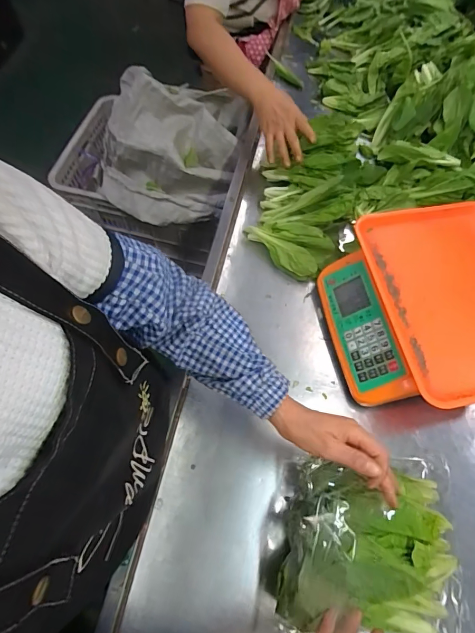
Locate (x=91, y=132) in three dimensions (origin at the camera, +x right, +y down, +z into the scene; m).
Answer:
(-0.449, -0.566, 1.168)

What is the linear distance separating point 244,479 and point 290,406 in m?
0.157

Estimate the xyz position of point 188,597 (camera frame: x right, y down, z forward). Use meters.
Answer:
(-0.058, 0.335, 0.490)

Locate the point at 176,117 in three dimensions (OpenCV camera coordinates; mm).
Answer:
(-136, -441, 839)

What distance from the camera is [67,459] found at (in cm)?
28.1

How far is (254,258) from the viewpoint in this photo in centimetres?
69.3

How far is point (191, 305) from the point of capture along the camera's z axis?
441 mm

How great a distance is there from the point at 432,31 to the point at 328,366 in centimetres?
78.6

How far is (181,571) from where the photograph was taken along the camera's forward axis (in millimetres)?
499

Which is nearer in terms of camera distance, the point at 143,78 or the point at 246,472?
the point at 246,472

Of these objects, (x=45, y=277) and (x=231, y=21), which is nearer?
(x=45, y=277)

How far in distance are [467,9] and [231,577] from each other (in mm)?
1241

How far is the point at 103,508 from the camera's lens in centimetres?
33.7

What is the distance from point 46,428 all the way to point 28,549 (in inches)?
2.76

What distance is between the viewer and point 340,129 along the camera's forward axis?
678mm

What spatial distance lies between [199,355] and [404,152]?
54.6 cm

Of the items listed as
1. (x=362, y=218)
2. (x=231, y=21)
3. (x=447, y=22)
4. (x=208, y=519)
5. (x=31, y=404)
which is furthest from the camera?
(x=231, y=21)

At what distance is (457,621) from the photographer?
47.4cm

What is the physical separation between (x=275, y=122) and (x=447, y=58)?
1.334 ft

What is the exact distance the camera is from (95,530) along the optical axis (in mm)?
324

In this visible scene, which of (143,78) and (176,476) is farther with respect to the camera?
(143,78)

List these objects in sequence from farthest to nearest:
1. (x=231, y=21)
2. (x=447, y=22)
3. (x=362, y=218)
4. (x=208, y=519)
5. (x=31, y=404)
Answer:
(x=231, y=21) → (x=447, y=22) → (x=362, y=218) → (x=208, y=519) → (x=31, y=404)

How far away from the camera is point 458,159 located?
0.689 metres
